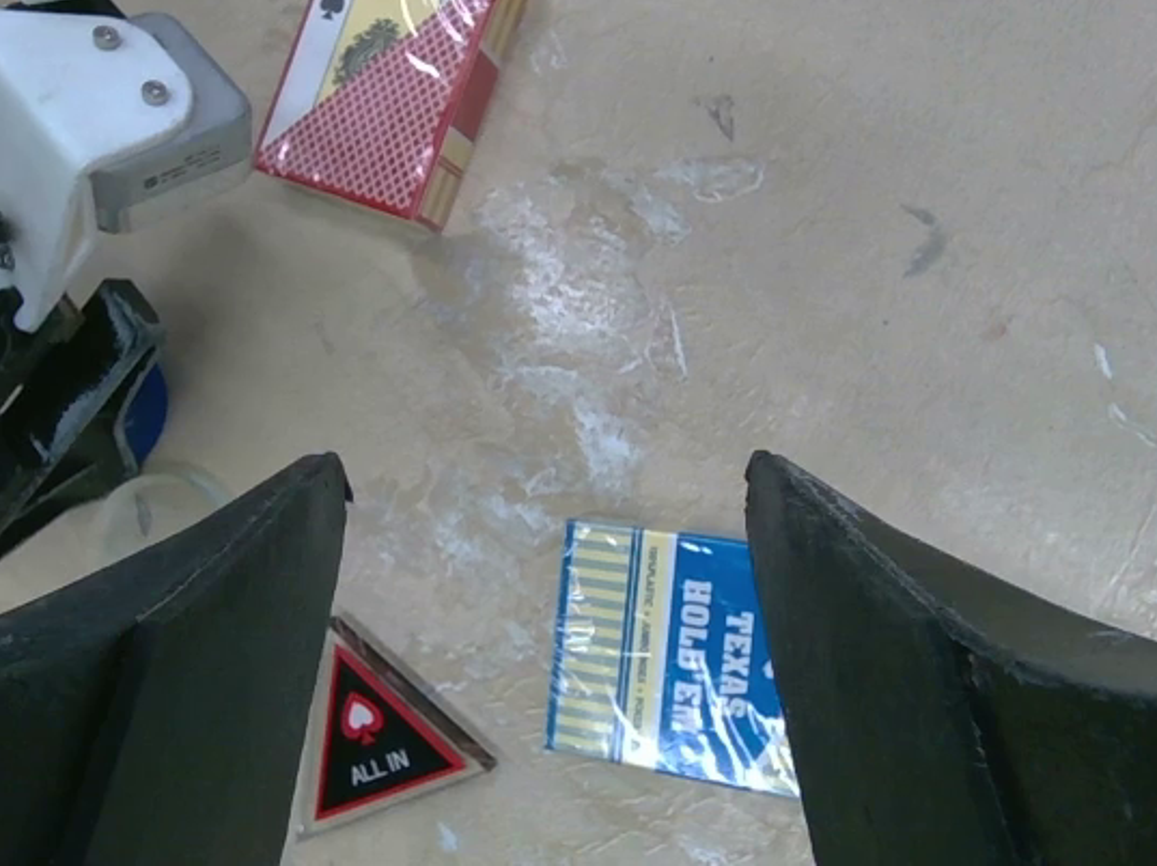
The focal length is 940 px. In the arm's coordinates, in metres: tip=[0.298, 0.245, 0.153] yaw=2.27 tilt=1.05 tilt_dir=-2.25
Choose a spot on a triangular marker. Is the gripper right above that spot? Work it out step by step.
Triangular marker: pixel (393, 748)
Spot straight below the gripper: (669, 539)
Error right in the image ≈ -0.092 m
Error up in the image ≈ -0.064 m
Image right, in the arm's axes = (cos(yaw), sin(yaw)) = (cos(2.27), sin(2.27)) = (-0.644, 0.765)
Image up, in the arm's axes = (-sin(yaw), cos(yaw)) = (-0.765, -0.644)
Move = error right × image right + error up × image up = -0.092 × (-0.644, 0.765) + (-0.064) × (-0.765, -0.644) = (0.108, -0.029) m
Target = tip + move = (0.298, 0.245) + (0.108, -0.029) = (0.406, 0.216) m
Distance to move = √(0.108² + (-0.029)²) = 0.112 m
Lined up (within 0.02 m)? 0.112 ≥ 0.02, so no
